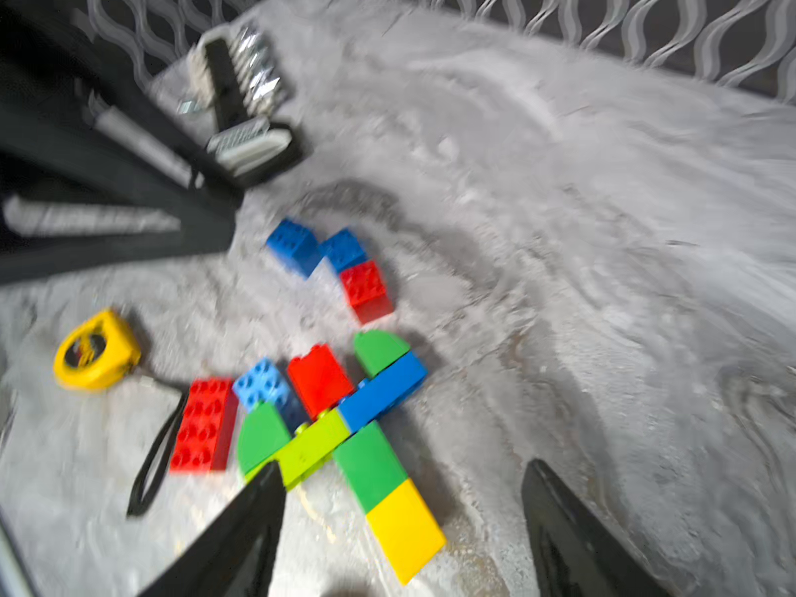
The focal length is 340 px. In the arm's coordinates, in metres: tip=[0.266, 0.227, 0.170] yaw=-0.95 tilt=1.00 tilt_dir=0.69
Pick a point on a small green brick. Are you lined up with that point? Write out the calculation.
Small green brick: pixel (365, 456)
Spot straight below the gripper: (428, 496)
Offset right in the picture: about -0.038 m
Offset up in the picture: about 0.020 m
Picture right, in the arm's axes = (cos(yaw), sin(yaw)) = (cos(-0.95), sin(-0.95)) = (0.582, -0.813)
Picture up, in the arm's axes = (-sin(yaw), cos(yaw)) = (0.813, 0.582)
Move = offset right * picture right + offset up * picture up = -0.038 * (0.582, -0.813) + 0.020 * (0.813, 0.582) = (-0.006, 0.043) m
New position = tip + move = (0.266, 0.227) + (-0.006, 0.043) = (0.260, 0.270) m
Length of the move = sqrt((-0.006)^2 + 0.043^2) = 0.043 m
Lined up (within 0.02 m)? 0.043 >= 0.02, so no
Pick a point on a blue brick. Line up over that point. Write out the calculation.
Blue brick: pixel (292, 241)
Spot straight below the gripper: (428, 496)
Offset right in the picture: about -0.113 m
Offset up in the picture: about 0.179 m
Picture right, in the arm's axes = (cos(yaw), sin(yaw)) = (cos(-0.95), sin(-0.95)) = (0.582, -0.813)
Picture up, in the arm's axes = (-sin(yaw), cos(yaw)) = (0.813, 0.582)
Move = offset right * picture right + offset up * picture up = -0.113 * (0.582, -0.813) + 0.179 * (0.813, 0.582) = (0.080, 0.196) m
New position = tip + move = (0.266, 0.227) + (0.080, 0.196) = (0.346, 0.423) m
Length of the move = sqrt(0.080^2 + 0.196^2) = 0.212 m
Lined up to begin with (within 0.02 m)? 0.212 >= 0.02, so no
